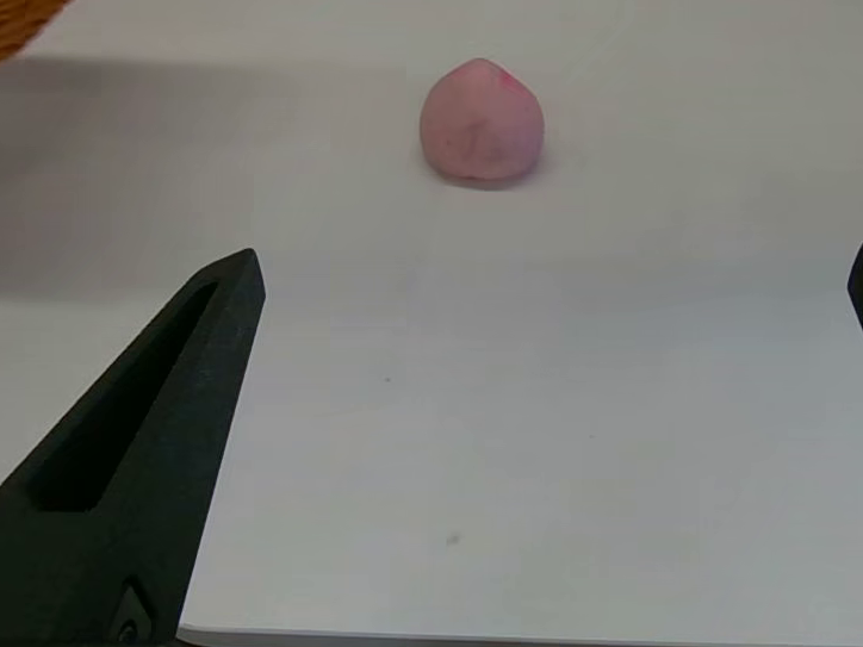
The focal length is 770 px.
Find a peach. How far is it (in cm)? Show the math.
Pixel: (479, 122)
Edge pixels: (477, 187), (487, 60)
Apparent size = sqrt((487 - 477)**2 + (187 - 60)**2) = 127 px
Physical size ~ 6.3 cm
Depth = focal length * physical size / apparent size = 770 * 6.3 / 127 = 38.2 cm
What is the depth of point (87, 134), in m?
0.42
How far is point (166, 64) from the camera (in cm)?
47.5
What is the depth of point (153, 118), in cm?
43.3
